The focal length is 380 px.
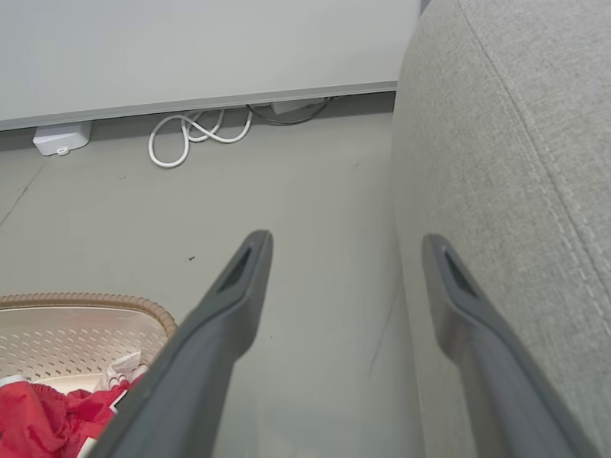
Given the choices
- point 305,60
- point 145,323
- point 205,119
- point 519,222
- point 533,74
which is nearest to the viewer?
point 519,222

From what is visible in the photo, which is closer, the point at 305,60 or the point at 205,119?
the point at 305,60

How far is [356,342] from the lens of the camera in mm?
460

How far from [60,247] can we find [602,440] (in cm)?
70.3

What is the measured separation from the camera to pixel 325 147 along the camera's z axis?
0.70 m

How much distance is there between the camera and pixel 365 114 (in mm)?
747

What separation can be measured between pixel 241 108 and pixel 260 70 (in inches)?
6.06

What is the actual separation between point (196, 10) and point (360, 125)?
1.089 ft

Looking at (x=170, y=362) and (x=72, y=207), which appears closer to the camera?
(x=170, y=362)

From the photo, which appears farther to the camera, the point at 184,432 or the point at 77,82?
the point at 77,82

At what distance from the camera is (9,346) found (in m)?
0.41

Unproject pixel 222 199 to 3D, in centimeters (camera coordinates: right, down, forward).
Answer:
(-13.7, -4.9, 64.5)

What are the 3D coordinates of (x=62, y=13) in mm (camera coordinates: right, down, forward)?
(-365, -325, 591)

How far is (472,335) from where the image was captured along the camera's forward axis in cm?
6.7

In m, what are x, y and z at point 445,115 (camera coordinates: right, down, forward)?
(0.089, -0.073, 0.232)

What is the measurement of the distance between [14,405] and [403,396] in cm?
35.5

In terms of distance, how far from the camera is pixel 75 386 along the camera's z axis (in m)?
0.46

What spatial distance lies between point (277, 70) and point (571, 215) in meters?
0.61

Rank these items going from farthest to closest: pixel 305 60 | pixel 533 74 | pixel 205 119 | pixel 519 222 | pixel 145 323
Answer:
pixel 205 119 → pixel 305 60 → pixel 145 323 → pixel 533 74 → pixel 519 222

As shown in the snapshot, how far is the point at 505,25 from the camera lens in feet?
0.71

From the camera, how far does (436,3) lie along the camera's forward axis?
30.8 centimetres

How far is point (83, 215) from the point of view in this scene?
66.4cm
